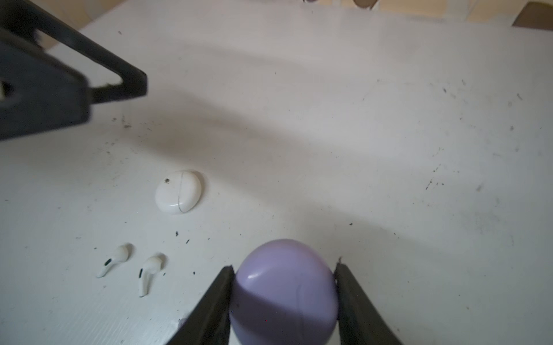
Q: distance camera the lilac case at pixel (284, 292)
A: Around 8.1 centimeters.
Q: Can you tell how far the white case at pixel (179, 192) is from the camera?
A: It's roughly 21.5 centimeters from the lens.
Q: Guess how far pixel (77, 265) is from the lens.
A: 20.4 centimeters, roughly.
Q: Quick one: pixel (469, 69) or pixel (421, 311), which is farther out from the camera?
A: Pixel (469, 69), it's more distant.
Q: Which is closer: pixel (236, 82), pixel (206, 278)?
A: It looks like pixel (206, 278) is nearer.
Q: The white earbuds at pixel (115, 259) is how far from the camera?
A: Its depth is about 19.4 centimeters.
